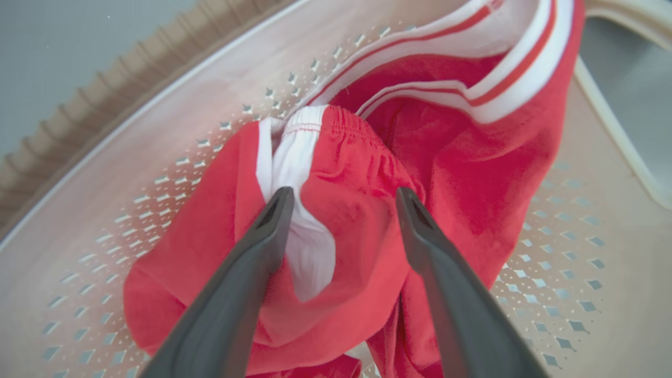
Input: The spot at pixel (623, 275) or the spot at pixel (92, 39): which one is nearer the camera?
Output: the spot at pixel (623, 275)
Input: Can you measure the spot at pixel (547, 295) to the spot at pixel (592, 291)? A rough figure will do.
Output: 1 inch
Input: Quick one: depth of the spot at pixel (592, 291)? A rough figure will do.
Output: 5 inches
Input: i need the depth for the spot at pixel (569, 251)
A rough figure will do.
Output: 6 inches
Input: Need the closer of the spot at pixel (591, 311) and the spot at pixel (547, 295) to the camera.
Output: the spot at pixel (591, 311)
